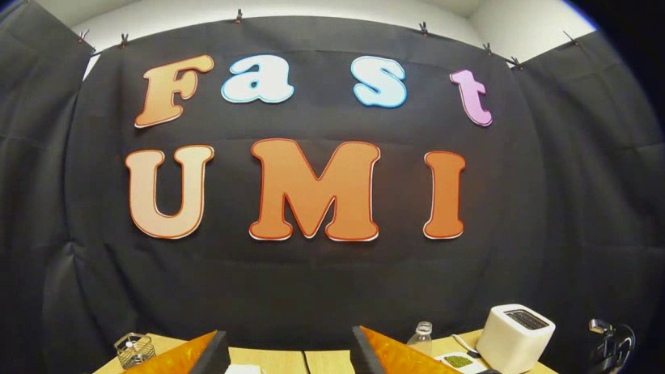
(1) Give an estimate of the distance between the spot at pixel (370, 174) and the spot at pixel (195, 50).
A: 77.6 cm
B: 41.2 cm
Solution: A
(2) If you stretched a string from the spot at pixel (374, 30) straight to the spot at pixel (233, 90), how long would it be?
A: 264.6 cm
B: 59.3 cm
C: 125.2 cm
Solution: B
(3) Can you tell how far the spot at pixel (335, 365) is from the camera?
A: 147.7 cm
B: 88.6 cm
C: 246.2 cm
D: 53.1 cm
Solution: D
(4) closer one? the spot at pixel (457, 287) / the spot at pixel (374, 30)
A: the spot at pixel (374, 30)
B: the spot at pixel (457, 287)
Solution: B
